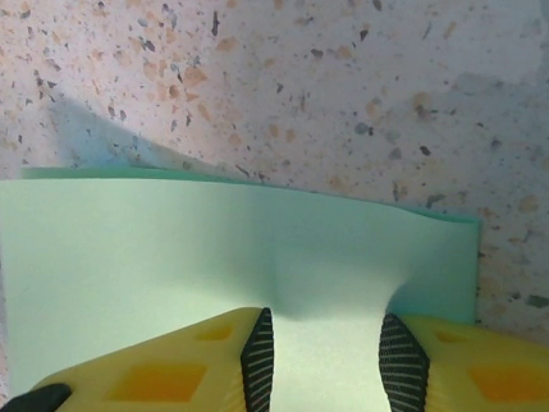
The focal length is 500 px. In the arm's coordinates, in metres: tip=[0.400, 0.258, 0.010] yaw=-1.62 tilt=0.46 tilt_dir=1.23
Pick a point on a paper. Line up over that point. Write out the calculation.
Paper: at (115, 262)
Spot straight below the gripper: (339, 323)
Error right in the picture ~ -0.056 m
Error up in the picture ~ -0.001 m
Picture right, in the arm's axes = (cos(yaw), sin(yaw)) = (cos(-1.62), sin(-1.62)) = (-0.049, -0.999)
Picture up, in the arm's axes = (-sin(yaw), cos(yaw)) = (0.999, -0.049)
Move = error right * picture right + error up * picture up = -0.056 * (-0.049, -0.999) + (-0.001) * (0.999, -0.049) = (0.002, 0.056) m
Goal = tip + move = (0.400, 0.258) + (0.002, 0.056) = (0.402, 0.314) m
Distance to move = sqrt(0.002**2 + 0.056**2) = 0.056 m
Already lined up (within 0.02 m)? 0.056 >= 0.02, so no
